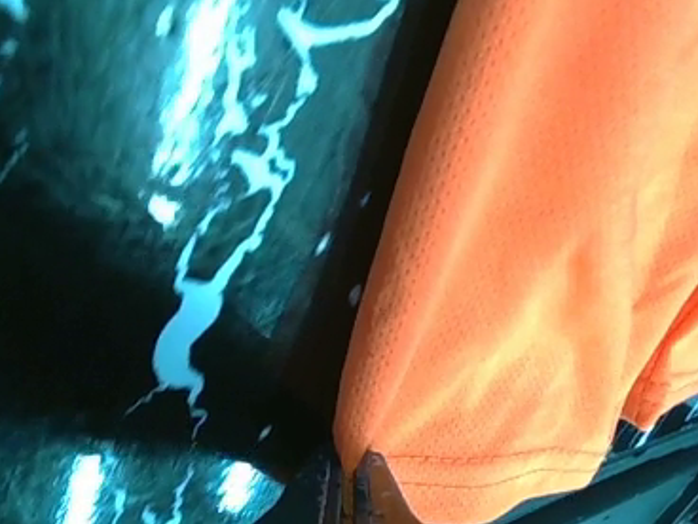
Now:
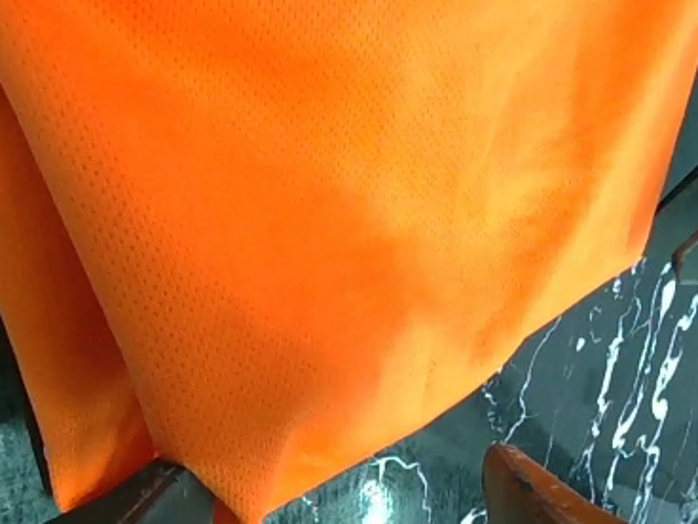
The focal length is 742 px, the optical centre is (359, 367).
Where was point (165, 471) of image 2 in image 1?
on the gripper
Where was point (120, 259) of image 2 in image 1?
out of view
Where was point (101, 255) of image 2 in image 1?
out of view
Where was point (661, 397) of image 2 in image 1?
out of view
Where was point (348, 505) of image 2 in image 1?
out of view
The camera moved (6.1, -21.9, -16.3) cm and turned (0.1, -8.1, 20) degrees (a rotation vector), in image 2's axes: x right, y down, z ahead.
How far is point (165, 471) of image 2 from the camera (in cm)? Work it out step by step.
Same point in image 1: it moves with the camera, so can't triangulate
Depth by eye ~ 12.4 cm
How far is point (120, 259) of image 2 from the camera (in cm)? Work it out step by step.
Same point in image 1: out of view, so can't triangulate
Depth by eye ~ 12.1 cm
